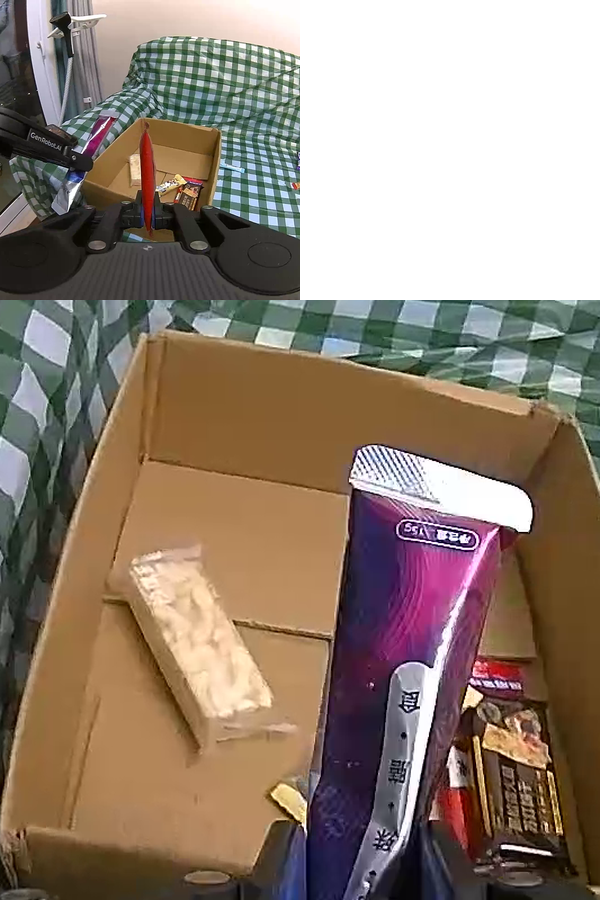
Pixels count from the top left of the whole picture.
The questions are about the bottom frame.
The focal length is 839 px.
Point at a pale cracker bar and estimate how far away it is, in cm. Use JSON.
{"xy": [198, 646], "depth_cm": 42.2}
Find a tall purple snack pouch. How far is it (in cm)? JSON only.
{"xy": [406, 674], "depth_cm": 15.4}
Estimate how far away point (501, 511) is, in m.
0.165
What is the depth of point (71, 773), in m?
0.377
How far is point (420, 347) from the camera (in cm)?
71.9
